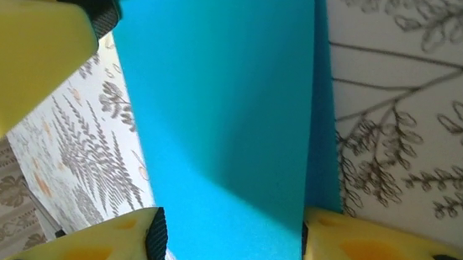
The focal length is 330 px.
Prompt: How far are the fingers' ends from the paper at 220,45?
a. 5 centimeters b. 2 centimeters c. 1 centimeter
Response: a

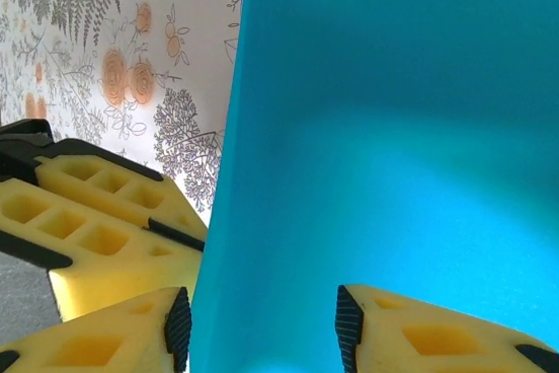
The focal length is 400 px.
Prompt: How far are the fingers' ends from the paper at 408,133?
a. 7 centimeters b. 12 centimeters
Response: a

